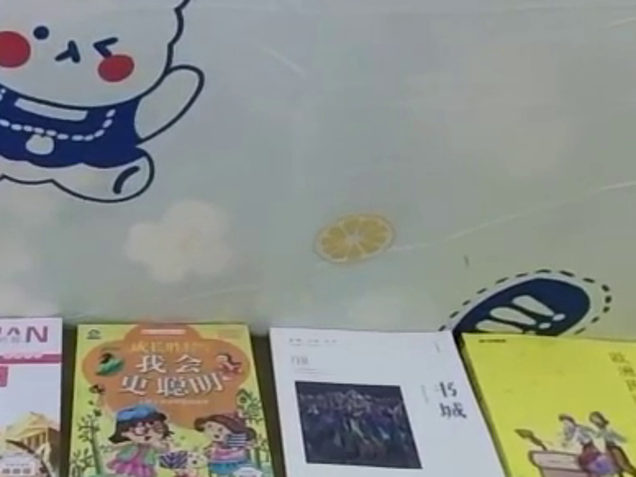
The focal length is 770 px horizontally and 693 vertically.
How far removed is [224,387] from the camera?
0.669m

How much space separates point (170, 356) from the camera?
69.2cm

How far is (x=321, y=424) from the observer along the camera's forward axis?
26.03 inches

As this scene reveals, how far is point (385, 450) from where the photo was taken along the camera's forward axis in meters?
0.652

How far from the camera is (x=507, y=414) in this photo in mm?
706

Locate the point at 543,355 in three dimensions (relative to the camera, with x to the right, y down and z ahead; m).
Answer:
(0.204, 0.124, 0.785)

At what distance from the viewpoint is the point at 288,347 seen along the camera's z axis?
741 millimetres

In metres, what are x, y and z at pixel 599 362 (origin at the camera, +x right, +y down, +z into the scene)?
(0.252, 0.131, 0.788)

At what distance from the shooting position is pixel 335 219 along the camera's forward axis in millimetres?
663

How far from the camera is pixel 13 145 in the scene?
1.833 feet

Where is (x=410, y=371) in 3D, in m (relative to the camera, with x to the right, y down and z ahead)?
(0.084, 0.135, 0.738)

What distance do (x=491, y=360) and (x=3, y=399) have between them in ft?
1.465

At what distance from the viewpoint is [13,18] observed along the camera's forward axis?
19.50 inches
